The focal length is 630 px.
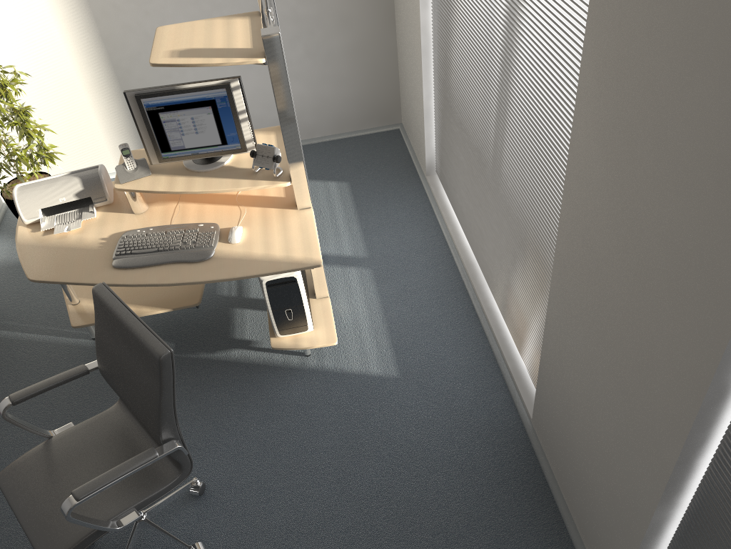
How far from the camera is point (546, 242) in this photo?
7.85 ft

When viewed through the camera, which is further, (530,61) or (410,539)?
(410,539)

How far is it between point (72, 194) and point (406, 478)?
2077 millimetres

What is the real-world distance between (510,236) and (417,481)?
1.15 metres

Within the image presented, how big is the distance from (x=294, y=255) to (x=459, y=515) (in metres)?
1.28

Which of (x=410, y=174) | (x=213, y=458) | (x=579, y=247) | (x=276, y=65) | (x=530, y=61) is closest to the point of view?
(x=579, y=247)

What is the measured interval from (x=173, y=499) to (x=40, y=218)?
4.94 feet

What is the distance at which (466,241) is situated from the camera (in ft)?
12.3

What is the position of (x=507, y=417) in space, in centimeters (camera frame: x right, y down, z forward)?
(65, 65, 289)

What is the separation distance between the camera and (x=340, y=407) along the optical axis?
119 inches

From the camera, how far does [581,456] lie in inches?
89.1

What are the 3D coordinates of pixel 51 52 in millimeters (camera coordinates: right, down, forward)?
(-2053, -1447, 4133)

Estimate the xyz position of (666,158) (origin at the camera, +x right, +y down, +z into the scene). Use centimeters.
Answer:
(66, -25, 138)

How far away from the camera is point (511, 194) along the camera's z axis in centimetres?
270

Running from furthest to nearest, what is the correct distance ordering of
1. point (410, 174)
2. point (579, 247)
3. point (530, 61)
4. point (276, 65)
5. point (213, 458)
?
point (410, 174), point (213, 458), point (276, 65), point (530, 61), point (579, 247)

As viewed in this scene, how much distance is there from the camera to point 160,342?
201 centimetres

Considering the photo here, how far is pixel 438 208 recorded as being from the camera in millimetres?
4053

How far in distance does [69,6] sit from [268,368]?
265cm

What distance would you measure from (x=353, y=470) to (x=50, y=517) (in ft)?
3.91

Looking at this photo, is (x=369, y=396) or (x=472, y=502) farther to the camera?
(x=369, y=396)

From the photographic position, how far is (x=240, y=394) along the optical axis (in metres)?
3.14

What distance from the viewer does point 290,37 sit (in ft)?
14.2

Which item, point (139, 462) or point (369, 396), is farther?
point (369, 396)
